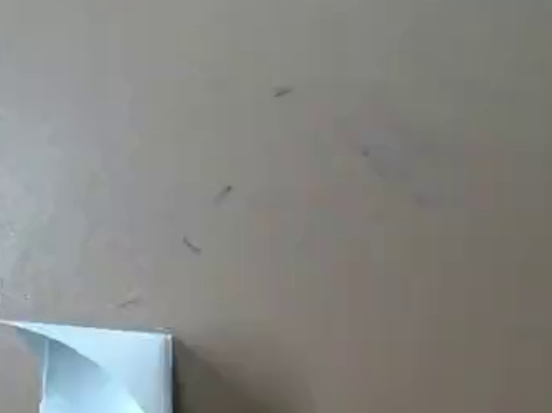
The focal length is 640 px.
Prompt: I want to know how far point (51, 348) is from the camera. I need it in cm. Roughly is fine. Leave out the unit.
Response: 20

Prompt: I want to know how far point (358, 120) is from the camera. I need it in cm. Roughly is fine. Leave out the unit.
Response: 19

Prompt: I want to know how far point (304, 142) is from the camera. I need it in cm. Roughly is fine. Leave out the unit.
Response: 19

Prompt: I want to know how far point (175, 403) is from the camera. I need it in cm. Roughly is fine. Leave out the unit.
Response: 19

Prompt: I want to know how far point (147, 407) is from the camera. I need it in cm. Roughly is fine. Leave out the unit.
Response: 16

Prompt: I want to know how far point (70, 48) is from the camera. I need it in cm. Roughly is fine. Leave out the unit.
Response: 22

